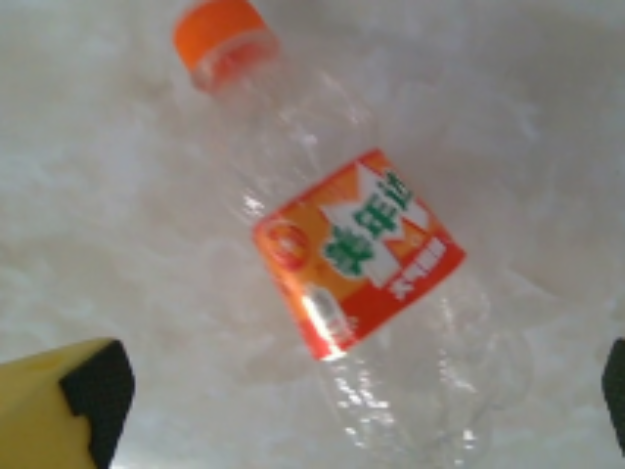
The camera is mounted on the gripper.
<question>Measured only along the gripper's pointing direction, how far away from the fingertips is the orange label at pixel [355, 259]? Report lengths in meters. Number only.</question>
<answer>0.037</answer>
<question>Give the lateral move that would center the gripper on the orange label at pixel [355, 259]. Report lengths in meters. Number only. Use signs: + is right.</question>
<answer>-0.004</answer>
